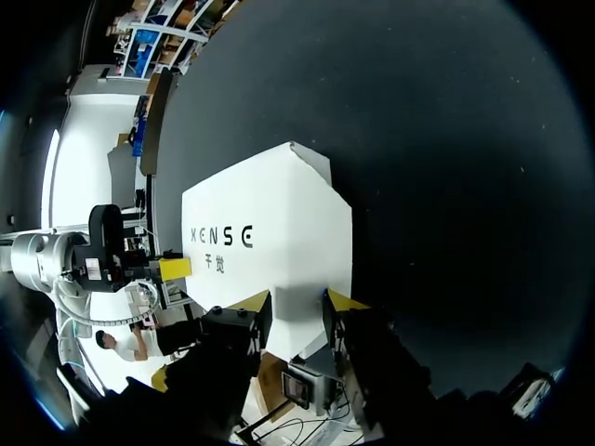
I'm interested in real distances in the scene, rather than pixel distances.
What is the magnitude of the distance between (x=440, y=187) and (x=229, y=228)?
0.151 meters

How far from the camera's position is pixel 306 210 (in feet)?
0.370

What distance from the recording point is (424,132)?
90 millimetres

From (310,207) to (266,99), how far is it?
142 mm

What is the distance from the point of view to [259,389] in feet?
2.843

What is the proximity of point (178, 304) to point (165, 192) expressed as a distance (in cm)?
105.1

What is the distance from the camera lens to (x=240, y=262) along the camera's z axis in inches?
5.58

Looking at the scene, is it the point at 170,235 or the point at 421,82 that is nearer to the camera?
the point at 421,82

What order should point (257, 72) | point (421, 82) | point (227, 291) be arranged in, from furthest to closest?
1. point (257, 72)
2. point (227, 291)
3. point (421, 82)

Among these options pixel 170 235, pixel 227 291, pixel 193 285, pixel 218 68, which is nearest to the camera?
pixel 227 291

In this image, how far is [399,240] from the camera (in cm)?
10.7

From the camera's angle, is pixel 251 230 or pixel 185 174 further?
pixel 185 174

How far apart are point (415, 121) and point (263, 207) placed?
112mm

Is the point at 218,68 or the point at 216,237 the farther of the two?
the point at 218,68

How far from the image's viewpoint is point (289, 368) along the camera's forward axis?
2.709ft

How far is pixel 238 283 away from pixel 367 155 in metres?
0.133

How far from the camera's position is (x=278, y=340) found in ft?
0.389

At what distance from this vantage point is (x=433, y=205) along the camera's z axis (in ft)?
0.302

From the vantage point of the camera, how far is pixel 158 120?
1381 mm

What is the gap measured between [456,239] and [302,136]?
5.26 inches

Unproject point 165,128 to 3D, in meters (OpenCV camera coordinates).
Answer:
(-0.496, -0.352, 0.538)

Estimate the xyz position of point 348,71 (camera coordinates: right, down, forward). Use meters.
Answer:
(0.038, -0.120, 0.116)

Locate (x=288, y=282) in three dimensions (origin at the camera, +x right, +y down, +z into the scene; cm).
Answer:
(-0.7, 3.4, 11.2)
